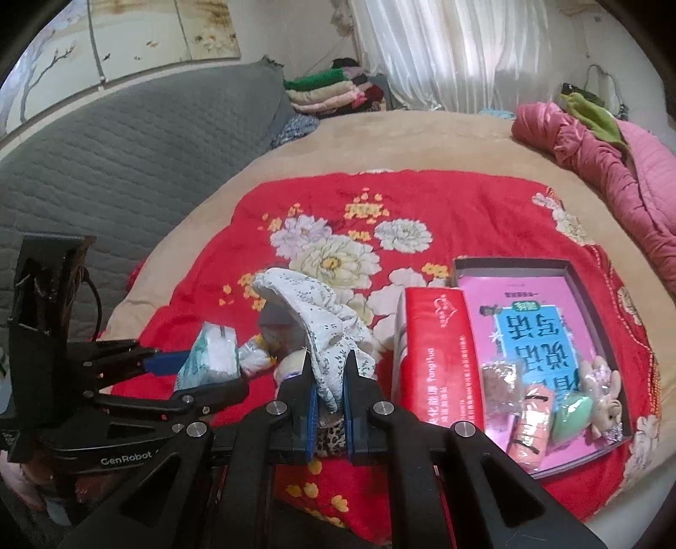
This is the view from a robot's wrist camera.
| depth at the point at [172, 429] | 90 mm. |
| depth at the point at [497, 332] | 284 mm. |
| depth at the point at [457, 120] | 1090 mm. |
